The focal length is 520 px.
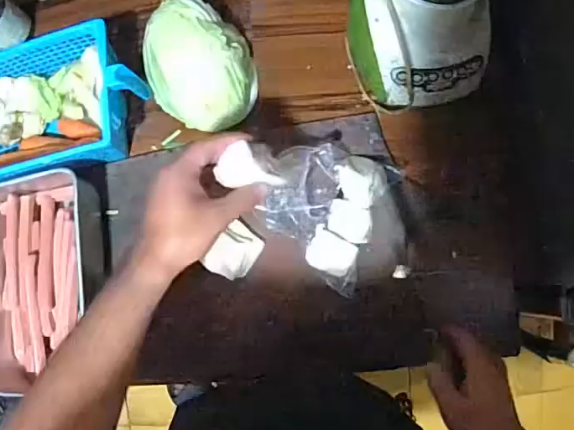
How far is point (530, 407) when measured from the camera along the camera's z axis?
4.580 ft

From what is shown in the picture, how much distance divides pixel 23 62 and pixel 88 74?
122 mm

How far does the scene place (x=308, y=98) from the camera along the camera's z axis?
2.164 ft

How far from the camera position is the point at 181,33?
56.6 centimetres

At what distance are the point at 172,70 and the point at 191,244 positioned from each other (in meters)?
0.250

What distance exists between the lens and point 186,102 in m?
0.591

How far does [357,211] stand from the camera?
1.921ft

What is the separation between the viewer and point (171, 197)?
0.428m

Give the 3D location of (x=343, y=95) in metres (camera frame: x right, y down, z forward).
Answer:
(0.074, -0.157, 0.661)

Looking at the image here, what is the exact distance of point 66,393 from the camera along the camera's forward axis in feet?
1.164

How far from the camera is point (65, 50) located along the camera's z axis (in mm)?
616

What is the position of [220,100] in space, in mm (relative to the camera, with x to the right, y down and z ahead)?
(-76, -135, 590)

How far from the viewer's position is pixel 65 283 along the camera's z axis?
585mm

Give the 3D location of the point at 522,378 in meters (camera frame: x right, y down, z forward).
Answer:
(0.723, 0.471, 1.390)
